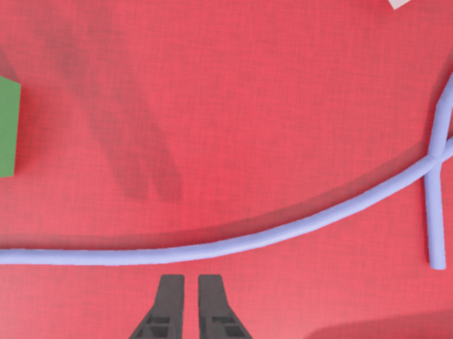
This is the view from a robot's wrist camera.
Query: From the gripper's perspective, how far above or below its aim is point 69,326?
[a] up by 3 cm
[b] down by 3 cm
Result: [b]
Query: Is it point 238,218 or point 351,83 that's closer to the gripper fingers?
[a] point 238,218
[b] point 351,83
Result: [a]
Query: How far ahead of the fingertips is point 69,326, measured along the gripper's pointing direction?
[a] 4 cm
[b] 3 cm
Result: [b]
